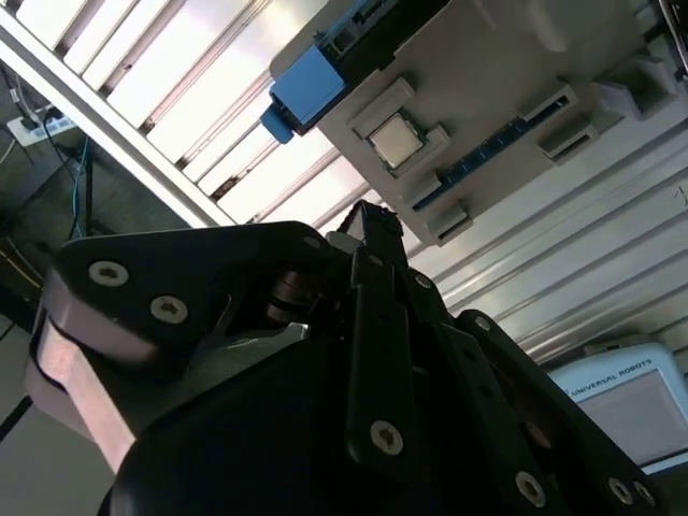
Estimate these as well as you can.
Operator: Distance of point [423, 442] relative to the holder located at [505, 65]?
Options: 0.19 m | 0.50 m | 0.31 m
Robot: 0.31 m
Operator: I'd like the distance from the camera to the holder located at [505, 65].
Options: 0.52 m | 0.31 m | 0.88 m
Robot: 0.31 m
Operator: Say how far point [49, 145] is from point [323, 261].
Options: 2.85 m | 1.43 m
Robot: 1.43 m
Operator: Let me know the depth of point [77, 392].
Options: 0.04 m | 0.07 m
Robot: 0.07 m
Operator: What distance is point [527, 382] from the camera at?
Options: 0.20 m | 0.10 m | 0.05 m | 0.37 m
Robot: 0.10 m
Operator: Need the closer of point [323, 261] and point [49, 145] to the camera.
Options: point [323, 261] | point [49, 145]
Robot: point [323, 261]
